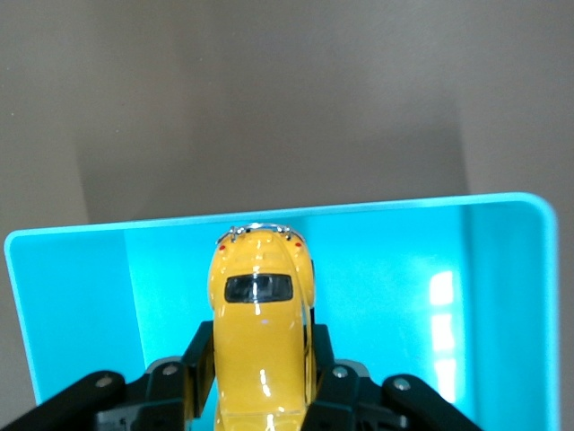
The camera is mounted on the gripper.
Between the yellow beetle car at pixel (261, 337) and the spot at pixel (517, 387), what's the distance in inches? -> 6.2
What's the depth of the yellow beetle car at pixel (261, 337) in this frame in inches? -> 5.4
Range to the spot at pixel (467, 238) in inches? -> 9.8
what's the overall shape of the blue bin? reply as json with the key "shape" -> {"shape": "rectangular"}
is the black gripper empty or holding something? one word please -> holding
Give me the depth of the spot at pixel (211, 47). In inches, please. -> 11.1
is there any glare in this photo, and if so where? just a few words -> yes, inside the bin on the right
